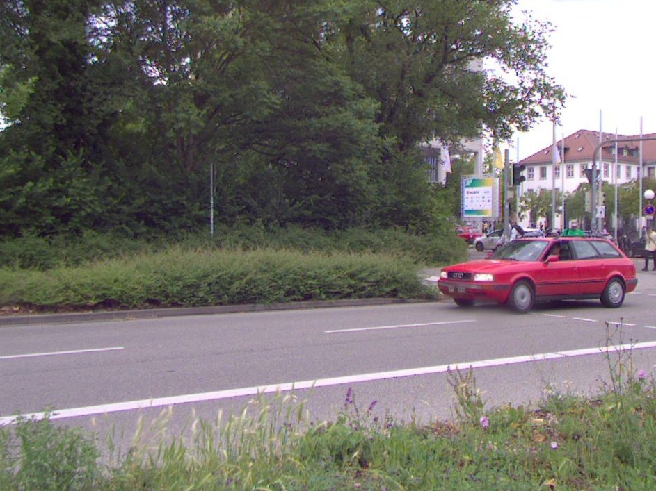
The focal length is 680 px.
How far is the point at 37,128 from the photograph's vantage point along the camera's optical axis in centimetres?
1969

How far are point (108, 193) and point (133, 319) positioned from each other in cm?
943

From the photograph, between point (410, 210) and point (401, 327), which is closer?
point (401, 327)

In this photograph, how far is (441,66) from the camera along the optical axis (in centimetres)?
3282

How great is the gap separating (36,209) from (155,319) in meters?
9.09

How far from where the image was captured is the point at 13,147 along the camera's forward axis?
18787 millimetres

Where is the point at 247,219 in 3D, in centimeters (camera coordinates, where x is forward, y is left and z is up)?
(2174, 259, 82)

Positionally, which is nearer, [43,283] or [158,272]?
[43,283]

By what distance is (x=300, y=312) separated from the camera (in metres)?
11.9

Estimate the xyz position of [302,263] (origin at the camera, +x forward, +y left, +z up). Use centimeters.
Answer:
(1397, 53, -35)

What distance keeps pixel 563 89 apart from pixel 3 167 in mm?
25039

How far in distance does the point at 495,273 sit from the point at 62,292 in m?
7.88

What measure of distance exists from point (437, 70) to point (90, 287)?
75.5ft

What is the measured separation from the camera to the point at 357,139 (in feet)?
80.0

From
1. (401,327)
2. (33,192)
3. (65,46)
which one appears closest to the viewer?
(401,327)

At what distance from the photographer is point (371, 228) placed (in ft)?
77.1

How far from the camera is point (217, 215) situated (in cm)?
2116

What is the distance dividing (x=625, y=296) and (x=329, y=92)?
13.9 meters

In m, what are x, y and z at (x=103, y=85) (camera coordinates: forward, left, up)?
(17.97, 6.02, 4.11)

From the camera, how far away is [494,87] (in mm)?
31481

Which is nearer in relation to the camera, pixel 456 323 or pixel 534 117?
pixel 456 323

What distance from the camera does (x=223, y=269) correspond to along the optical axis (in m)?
13.0

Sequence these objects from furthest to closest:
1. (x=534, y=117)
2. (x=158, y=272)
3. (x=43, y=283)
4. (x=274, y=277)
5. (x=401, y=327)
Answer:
1. (x=534, y=117)
2. (x=274, y=277)
3. (x=158, y=272)
4. (x=43, y=283)
5. (x=401, y=327)
